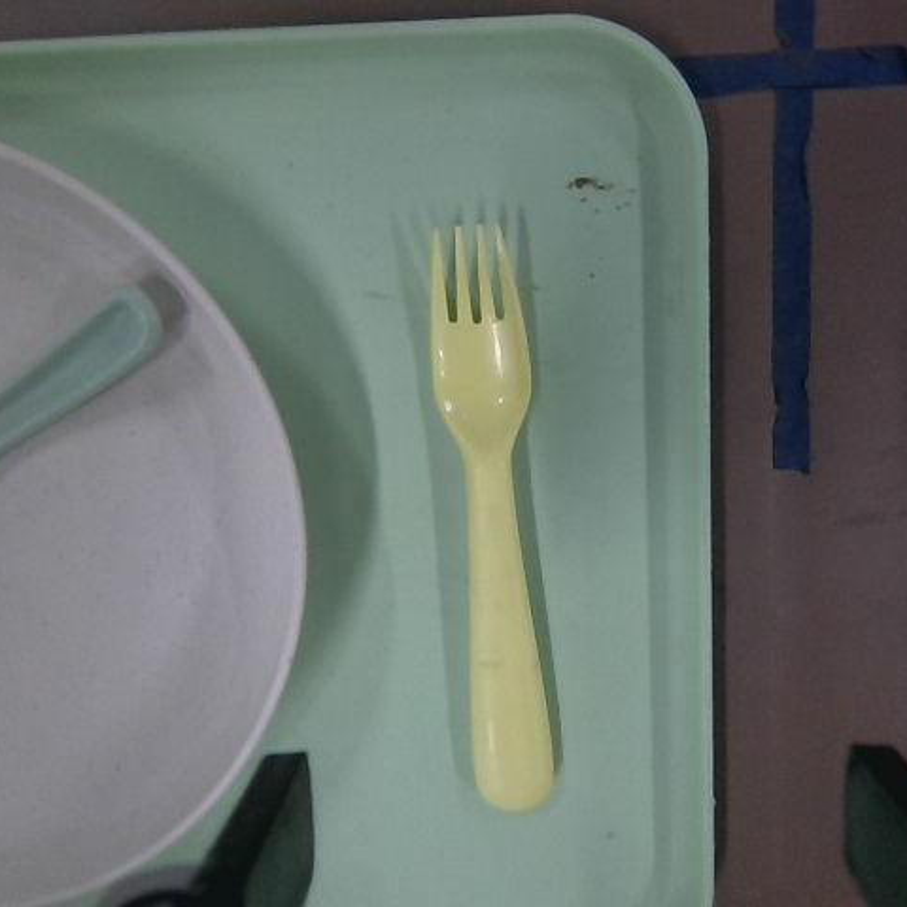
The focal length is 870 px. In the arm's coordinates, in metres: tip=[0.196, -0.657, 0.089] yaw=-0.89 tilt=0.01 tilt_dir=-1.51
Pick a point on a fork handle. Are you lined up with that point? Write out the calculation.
Fork handle: at (511, 728)
Going straight down, the gripper lands at: (550, 634)
Gap right in the image ≈ -0.012 m
Gap up in the image ≈ -0.025 m
Image right, in the arm's axes = (cos(yaw), sin(yaw)) = (cos(-0.89), sin(-0.89)) = (0.629, -0.777)
Image up, in the arm's axes = (-sin(yaw), cos(yaw)) = (0.777, 0.629)
Move = gap right · image right + gap up · image up = -0.012 · (0.629, -0.777) + (-0.025) · (0.777, 0.629) = (-0.027, -0.006) m
Goal = tip + move = (0.196, -0.657) + (-0.027, -0.006) = (0.169, -0.663) m
Length of the move = √((-0.027)² + (-0.006)²) = 0.028 m
Lined up (within 0.02 m)? 0.028 ≥ 0.02, so no
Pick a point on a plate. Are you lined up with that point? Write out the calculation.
Plate: at (102, 594)
Going straight down, the gripper lands at: (550, 634)
Gap right in the image ≈ -0.120 m
Gap up in the image ≈ 0.015 m
Image right, in the arm's axes = (cos(yaw), sin(yaw)) = (cos(-0.89), sin(-0.89)) = (0.629, -0.777)
Image up, in the arm's axes = (-sin(yaw), cos(yaw)) = (0.777, 0.629)
Move = gap right · image right + gap up · image up = -0.120 · (0.629, -0.777) + 0.015 · (0.777, 0.629) = (-0.064, 0.103) m
Goal = tip + move = (0.196, -0.657) + (-0.064, 0.103) = (0.132, -0.554) m
Length of the move = √((-0.064)² + 0.103²) = 0.121 m
Lined up (within 0.02 m)? 0.121 ≥ 0.02, so no
